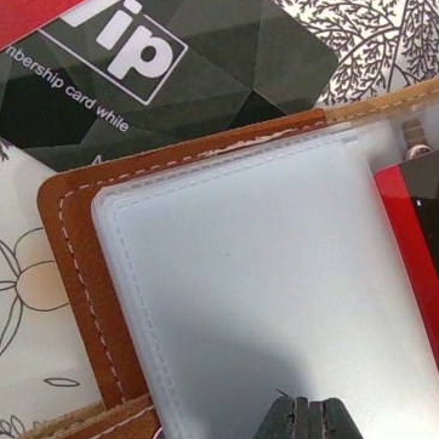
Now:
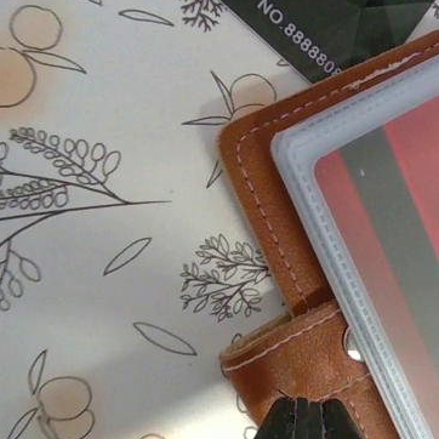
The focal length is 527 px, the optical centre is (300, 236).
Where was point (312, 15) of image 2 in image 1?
[112, 153]
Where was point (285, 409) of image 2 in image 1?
on the gripper
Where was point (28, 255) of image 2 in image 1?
out of view
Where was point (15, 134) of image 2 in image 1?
out of view
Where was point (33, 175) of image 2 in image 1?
out of view
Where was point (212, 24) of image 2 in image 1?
out of view
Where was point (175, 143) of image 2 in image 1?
out of view
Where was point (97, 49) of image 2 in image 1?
out of view
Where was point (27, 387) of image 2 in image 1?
out of view
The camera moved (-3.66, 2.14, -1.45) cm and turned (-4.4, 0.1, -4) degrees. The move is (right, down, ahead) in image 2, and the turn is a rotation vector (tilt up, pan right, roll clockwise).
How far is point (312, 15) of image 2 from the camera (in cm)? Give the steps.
In image 1: (112, 153)
Lens distortion: small
Corrected for the turn = (112, 153) rotated by (4.4, -0.1, 4) degrees = (116, 98)
Disparity in x = 116 - 312 = -196 px
Pixels from centre = 116 - 300 = -184 px
Depth = (focal length * move right - pixels from centre * move ahead) / disparity = (527 * (-3.66) - (-184) * (-1.45)) / (-196) = (-1928.82 - 266.8) / (-196) = -2195.62 / (-196) = 11.2 cm
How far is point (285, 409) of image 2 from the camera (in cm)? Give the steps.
In image 1: it moves with the camera, so can't triangulate
Depth ≈ 8.4 cm
